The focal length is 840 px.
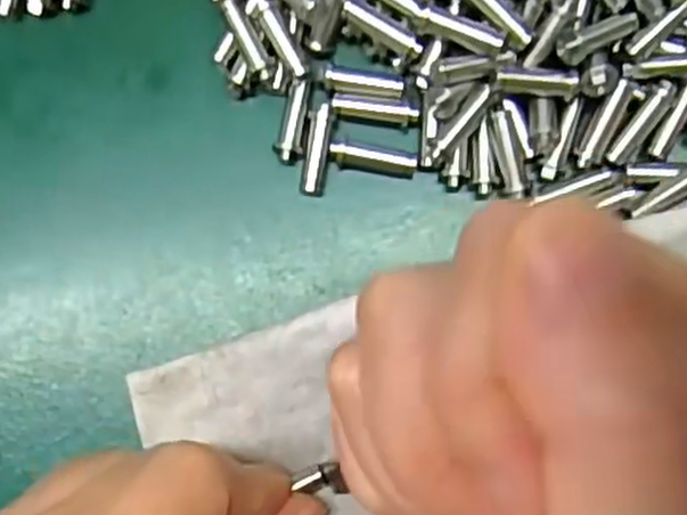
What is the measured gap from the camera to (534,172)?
202 millimetres

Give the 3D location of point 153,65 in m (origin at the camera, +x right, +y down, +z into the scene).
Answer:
(-0.048, -0.048, 0.215)

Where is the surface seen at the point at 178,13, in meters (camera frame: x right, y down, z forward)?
(-0.042, -0.061, 0.214)

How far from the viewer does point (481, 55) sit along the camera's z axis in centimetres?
19.3

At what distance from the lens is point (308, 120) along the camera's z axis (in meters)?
0.20

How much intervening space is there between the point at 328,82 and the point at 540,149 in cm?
5.3

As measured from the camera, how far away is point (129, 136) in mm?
216

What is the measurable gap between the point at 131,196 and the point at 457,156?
8.3 centimetres

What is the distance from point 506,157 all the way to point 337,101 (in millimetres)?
42

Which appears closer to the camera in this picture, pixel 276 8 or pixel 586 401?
pixel 586 401

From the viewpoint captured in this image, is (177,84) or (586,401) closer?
(586,401)

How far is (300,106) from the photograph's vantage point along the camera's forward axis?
0.20m

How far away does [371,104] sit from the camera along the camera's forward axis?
20.4 centimetres

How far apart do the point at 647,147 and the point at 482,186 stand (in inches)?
1.54

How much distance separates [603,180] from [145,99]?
11.4 centimetres

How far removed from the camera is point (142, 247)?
212mm

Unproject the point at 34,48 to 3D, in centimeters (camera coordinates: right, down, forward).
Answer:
(-8.0, -5.4, 21.8)

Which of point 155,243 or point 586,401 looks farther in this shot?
point 155,243

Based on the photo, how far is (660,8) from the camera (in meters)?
0.19

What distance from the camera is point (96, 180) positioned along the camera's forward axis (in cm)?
21.7

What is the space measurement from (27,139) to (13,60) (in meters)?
0.02
